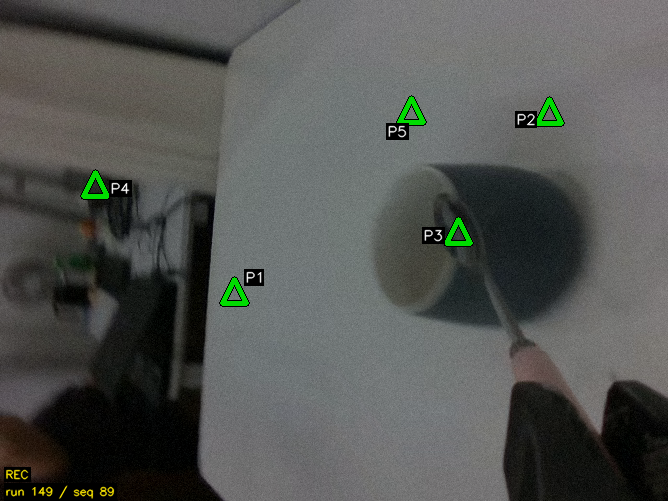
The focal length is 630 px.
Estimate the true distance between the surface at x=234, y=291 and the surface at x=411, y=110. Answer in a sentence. The distance is about 0.407 m.
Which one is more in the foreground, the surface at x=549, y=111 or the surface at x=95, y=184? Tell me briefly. Looks like the surface at x=549, y=111.
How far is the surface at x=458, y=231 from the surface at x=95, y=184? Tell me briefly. Just about 2.072 m.
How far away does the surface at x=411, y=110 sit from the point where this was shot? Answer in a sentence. Its depth is about 0.491 m.
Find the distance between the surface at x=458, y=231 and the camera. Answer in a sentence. It's about 0.199 m away.
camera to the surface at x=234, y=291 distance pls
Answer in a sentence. That's 0.817 m.
